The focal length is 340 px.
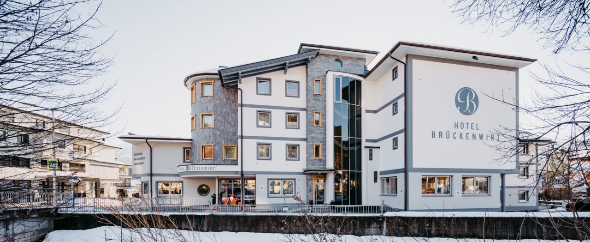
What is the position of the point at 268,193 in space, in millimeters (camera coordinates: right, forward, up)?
(-1753, 22594, -4857)

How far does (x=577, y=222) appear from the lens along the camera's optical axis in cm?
267

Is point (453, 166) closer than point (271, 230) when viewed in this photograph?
No

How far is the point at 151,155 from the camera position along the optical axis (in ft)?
80.6

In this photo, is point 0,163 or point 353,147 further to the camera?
point 353,147

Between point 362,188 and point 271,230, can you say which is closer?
point 271,230

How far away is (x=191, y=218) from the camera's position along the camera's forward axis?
15.1 m

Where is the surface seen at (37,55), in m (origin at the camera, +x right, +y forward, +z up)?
(-3.96, 5.15, 1.01)

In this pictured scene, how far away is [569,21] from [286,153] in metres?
19.9

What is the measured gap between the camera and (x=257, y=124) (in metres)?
22.9

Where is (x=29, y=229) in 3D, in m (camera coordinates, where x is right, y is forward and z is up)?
(-11.77, 14.86, -4.81)

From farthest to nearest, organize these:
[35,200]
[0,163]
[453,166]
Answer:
[453,166], [35,200], [0,163]

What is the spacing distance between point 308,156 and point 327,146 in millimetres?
1466

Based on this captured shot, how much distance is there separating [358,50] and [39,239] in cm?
2084

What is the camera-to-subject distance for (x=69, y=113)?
6.08 metres

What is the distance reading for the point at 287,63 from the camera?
2280cm

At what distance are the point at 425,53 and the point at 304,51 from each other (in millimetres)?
8483

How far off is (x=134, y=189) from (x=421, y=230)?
11024 millimetres

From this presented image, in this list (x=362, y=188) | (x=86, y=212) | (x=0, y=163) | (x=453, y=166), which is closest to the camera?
(x=0, y=163)

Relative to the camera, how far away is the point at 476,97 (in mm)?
20297

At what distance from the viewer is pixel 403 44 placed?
18062mm

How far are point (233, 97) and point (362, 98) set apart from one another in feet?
30.1

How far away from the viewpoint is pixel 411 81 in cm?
1903
